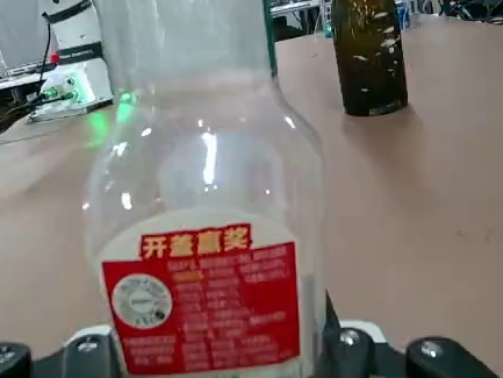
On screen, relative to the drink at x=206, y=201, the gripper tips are lower.
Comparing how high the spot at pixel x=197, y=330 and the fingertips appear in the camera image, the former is lower.
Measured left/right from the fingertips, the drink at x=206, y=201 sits 0.3 cm left.
